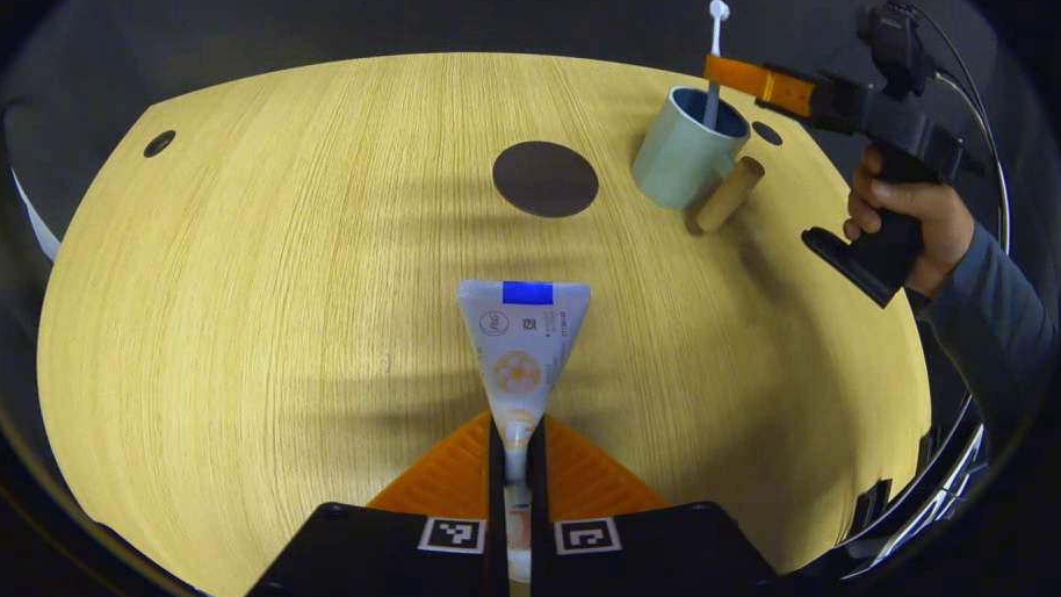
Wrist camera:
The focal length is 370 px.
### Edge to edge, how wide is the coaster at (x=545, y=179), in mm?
About 111 mm, judging by the image.

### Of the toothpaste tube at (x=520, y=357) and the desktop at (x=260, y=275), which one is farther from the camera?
the desktop

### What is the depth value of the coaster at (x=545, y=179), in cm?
That's 37.2 cm.

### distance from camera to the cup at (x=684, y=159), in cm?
It's about 31.5 cm away.

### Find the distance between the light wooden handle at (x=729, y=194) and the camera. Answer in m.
It's about 0.291 m away.

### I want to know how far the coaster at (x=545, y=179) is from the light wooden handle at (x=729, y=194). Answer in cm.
About 18.4 cm, straight-line.

